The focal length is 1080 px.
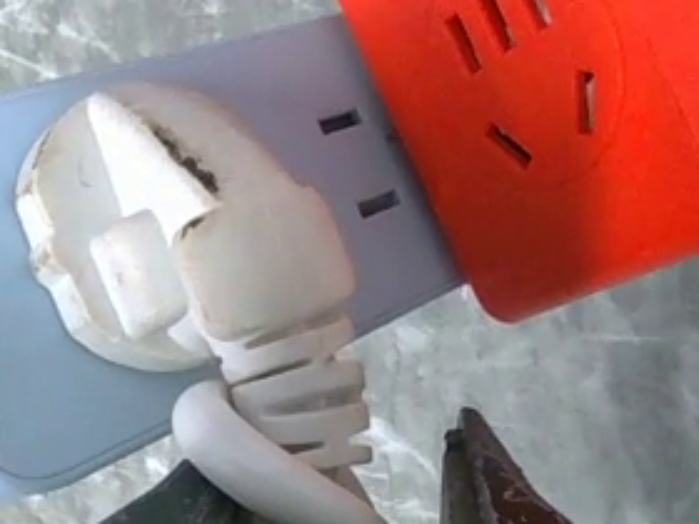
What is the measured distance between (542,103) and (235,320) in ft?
0.166

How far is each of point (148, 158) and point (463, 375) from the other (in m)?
0.178

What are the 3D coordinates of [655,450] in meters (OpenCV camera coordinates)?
(0.076, 0.046, 0.260)

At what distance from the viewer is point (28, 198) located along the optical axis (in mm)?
121

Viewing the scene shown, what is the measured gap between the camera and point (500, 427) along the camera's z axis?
0.908ft

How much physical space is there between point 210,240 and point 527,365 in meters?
0.175

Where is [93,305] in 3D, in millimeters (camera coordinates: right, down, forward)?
(-28, 5, 119)

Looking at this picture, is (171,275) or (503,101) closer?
(171,275)

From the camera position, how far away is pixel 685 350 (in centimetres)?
25.7

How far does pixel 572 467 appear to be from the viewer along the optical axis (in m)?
0.269

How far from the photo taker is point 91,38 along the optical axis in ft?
1.096

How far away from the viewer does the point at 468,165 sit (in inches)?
5.80

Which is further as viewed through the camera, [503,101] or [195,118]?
[503,101]

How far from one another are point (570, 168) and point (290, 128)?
38 millimetres

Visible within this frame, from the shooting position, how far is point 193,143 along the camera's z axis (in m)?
0.117

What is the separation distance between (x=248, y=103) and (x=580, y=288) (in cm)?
5.0

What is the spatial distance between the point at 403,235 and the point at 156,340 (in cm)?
4.5

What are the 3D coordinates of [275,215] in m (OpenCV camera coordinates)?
(-0.007, -0.005, 0.113)

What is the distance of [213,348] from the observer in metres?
0.115

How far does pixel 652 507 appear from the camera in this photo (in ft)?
0.854
